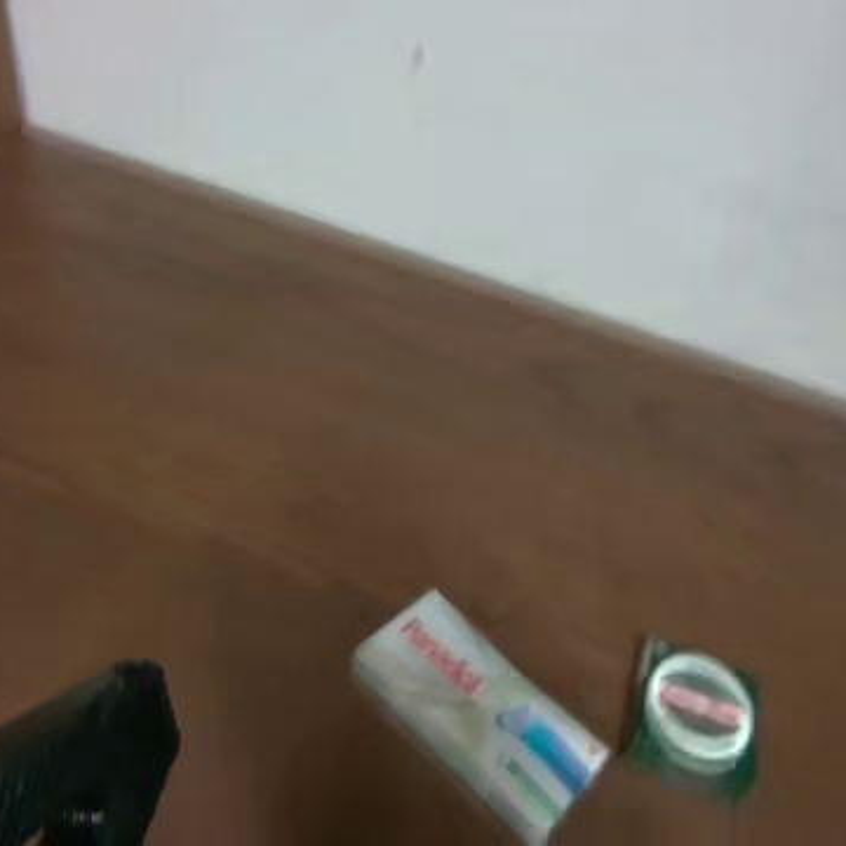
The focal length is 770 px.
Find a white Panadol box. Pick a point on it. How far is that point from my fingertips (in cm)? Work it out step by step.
Where the fingertips would meet: pixel (507, 694), depth ~ 9.5 cm
White Panadol box: pixel (475, 713), depth ~ 35.3 cm
Forward = object depth - fingertip depth = 35.3 - 9.5 = 25.8 cm
Right of the fingertips ~ -1.7 cm
Down from the fingertips ~ 10.0 cm
Straight-line distance = sqrt(forward**2 + right**2 + down**2) = sqrt(25.8**2 + (-1.7)**2 + 10.0**2) = 27.7 cm
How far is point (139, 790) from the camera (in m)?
0.088
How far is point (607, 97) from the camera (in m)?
0.566
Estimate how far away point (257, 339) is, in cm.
55.6
